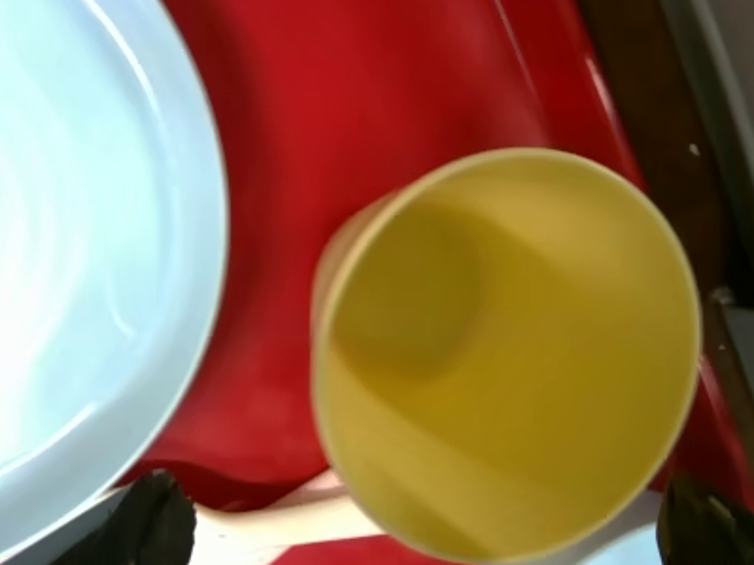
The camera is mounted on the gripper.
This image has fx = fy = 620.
> In the wrist image, what vertical offset does the plate at [23, 201] have from the end effector's pointing axis? [inches] Return JSON. Positive means up.
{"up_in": 0.9}
> How much does the wrist need to advance for the fingertips to be even with the plate at [23, 201]? [inches] Return JSON.
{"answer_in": 3.1}
> What lateral offset separates the plate at [23, 201] from the gripper's fingertips? [inches] Return JSON. Positive means left.
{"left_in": 4.0}
